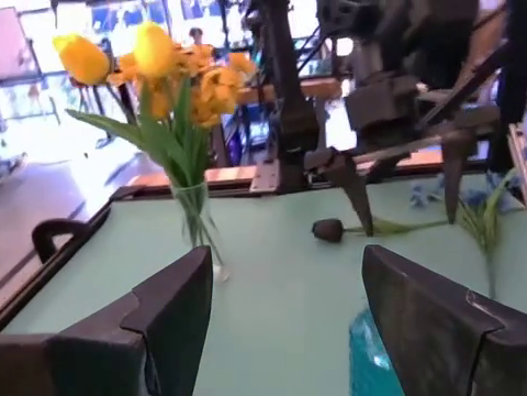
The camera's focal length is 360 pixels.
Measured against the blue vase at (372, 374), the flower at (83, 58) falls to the left in the image.
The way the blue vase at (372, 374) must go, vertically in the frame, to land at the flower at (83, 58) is up.
